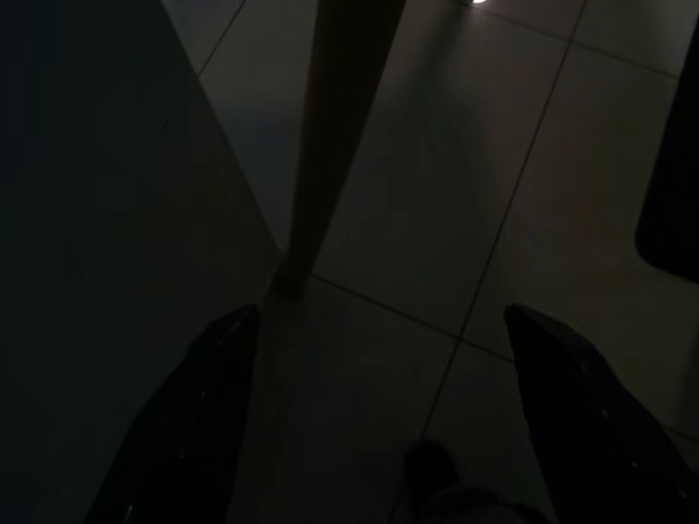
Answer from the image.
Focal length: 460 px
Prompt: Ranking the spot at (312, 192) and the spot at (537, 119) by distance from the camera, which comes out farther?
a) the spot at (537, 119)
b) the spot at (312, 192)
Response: a) the spot at (537, 119)

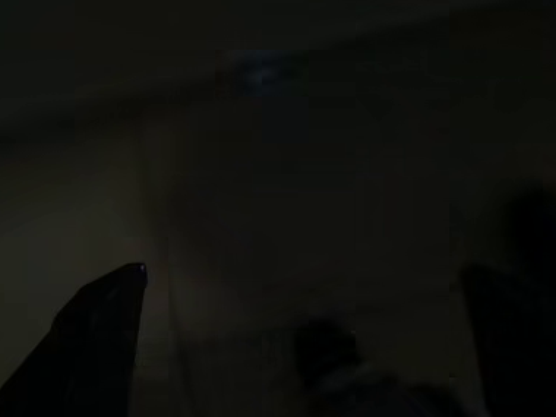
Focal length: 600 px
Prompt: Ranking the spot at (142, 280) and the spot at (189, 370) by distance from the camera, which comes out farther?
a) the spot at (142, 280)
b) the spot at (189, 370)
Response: b) the spot at (189, 370)

